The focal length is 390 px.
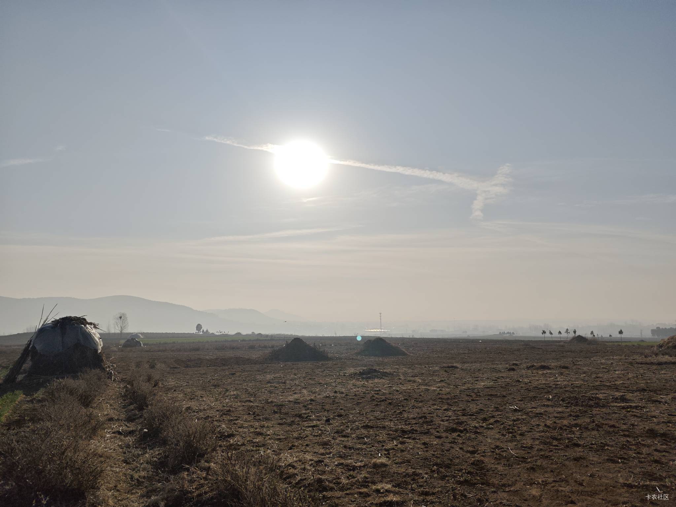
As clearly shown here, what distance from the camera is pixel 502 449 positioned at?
37.2 feet

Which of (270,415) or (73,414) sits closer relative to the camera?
(73,414)

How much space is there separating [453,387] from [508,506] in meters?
16.3

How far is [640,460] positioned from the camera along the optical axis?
389 inches

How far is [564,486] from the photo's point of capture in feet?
28.4

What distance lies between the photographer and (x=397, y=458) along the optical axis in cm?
1098

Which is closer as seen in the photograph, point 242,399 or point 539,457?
point 539,457

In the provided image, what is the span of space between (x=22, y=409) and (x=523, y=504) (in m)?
19.9

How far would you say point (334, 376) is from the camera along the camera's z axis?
1257 inches

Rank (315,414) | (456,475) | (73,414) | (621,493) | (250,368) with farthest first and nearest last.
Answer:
(250,368) > (315,414) > (73,414) > (456,475) > (621,493)

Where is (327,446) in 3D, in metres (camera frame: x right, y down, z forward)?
(-0.33, 6.14, 12.34)

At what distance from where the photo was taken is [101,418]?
615 inches

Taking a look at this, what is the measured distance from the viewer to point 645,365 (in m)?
32.2

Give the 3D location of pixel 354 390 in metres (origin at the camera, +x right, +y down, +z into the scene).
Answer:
(0.98, 8.40, 23.86)

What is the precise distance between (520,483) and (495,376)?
20.9m

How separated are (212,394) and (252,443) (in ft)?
39.1

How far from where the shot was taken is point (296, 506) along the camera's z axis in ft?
22.1

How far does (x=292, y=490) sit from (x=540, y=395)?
15710mm

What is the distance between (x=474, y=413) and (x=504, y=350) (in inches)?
2059

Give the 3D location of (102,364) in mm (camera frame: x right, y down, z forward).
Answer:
(-18402, 8679, 30359)

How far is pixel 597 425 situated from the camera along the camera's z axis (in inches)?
525

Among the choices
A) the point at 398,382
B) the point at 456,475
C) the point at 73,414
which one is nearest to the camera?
the point at 456,475

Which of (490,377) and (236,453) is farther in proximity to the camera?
(490,377)
